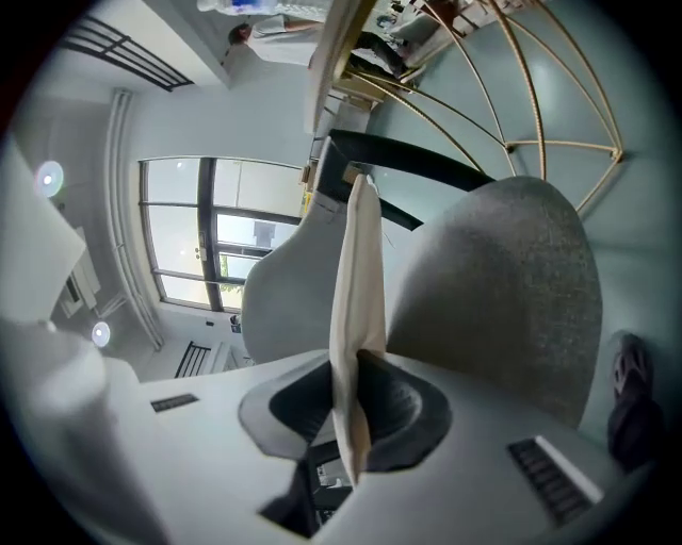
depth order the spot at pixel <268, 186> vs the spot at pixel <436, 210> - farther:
The spot at pixel <268, 186>.
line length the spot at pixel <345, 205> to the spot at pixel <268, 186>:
2948 millimeters.
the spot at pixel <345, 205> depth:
251 millimeters.
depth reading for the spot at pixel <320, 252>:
330 millimeters.
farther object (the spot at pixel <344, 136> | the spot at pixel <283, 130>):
The spot at pixel <283, 130>.
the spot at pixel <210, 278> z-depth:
2863 millimeters.
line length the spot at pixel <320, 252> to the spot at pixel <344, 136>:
223 millimeters.
